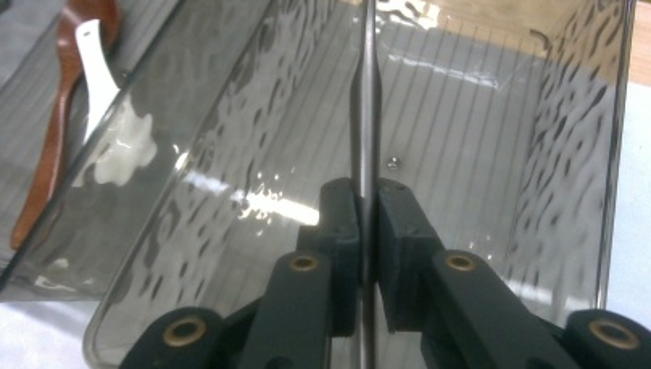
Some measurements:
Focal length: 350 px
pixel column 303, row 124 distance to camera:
223 mm
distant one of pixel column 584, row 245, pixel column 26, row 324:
pixel column 26, row 324
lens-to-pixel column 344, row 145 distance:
217 mm
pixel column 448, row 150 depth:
212 mm
